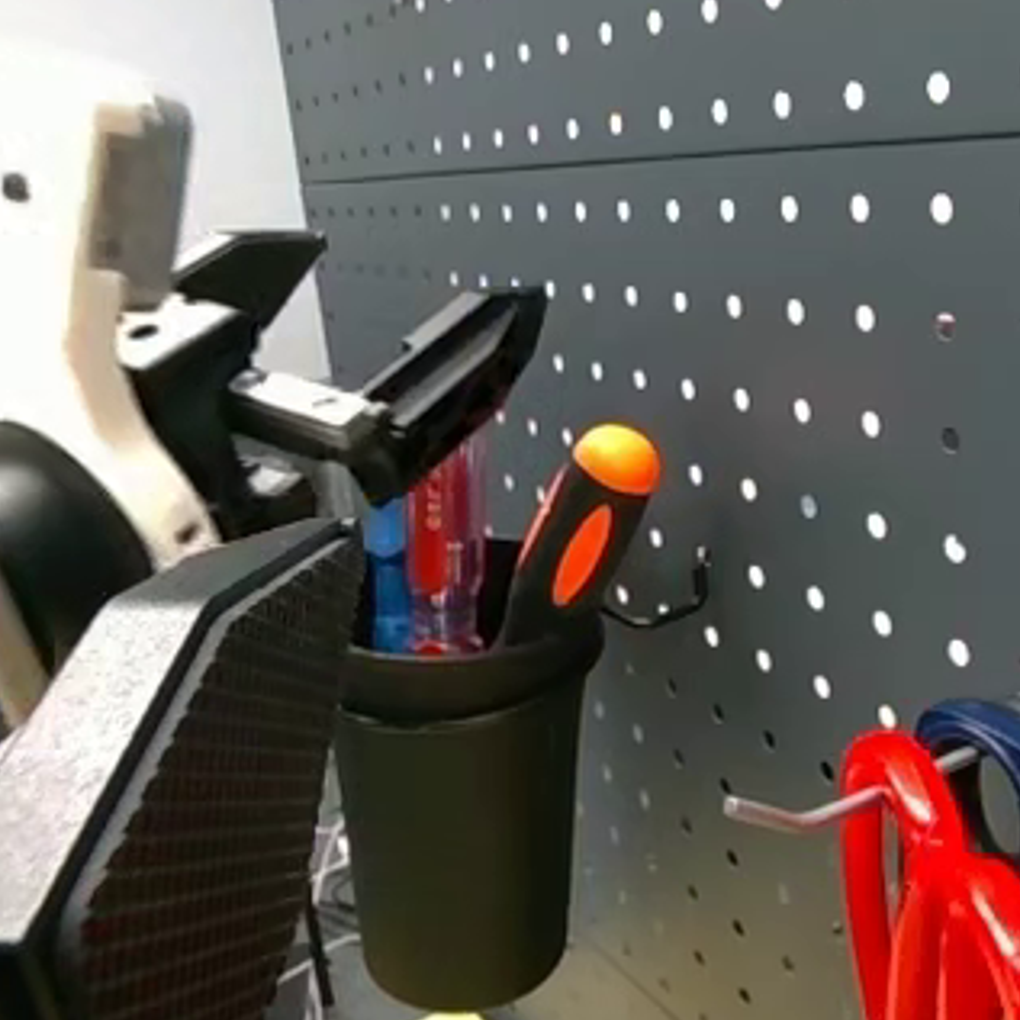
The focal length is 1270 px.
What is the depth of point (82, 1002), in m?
0.061
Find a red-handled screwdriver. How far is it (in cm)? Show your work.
Position in the image: (596, 497)
Edges: (529, 640), (631, 428)
Size in pixels = sqrt((631 - 529)^2 + (640 - 428)^2) = 235 px
Physical size: about 6.2 cm
Distance = focal length * physical size / size in pixels = 1270 * 6.2 / 235 = 33.5 cm
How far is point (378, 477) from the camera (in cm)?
26.2
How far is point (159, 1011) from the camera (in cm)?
6.7
